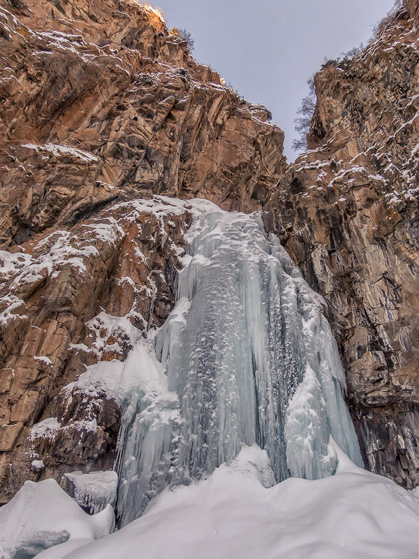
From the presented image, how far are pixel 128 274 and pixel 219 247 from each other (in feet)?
8.84

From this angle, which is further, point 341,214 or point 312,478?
point 341,214

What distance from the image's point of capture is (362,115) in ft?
34.9

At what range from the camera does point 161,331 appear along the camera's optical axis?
8.84 metres

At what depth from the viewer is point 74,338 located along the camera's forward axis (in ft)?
26.6

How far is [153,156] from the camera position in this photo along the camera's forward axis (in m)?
12.3

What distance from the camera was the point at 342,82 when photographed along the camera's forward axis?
1179 centimetres

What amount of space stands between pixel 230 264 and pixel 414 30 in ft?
30.3

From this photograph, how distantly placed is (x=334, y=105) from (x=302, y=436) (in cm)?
1107

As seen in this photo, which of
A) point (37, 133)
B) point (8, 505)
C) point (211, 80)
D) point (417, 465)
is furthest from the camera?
point (211, 80)

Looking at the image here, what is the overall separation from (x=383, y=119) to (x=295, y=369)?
786cm

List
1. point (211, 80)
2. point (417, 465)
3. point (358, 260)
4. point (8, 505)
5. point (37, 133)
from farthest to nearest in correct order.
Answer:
point (211, 80)
point (37, 133)
point (358, 260)
point (417, 465)
point (8, 505)

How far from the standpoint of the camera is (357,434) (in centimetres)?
744

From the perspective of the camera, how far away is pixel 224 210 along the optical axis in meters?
14.4

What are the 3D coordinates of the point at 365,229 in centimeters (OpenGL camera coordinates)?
(401, 128, -860)

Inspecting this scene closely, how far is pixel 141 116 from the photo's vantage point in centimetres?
1238

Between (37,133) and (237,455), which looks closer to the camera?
(237,455)

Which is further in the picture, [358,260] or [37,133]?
[37,133]

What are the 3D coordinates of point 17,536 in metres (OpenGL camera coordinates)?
(-2.87, -3.84, -5.00)

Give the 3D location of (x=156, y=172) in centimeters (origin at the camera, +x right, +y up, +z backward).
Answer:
(-194, 394, -1230)

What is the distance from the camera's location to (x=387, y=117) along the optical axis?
977 cm

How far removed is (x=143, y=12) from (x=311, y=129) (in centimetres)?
956

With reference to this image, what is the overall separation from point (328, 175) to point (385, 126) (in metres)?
2.20
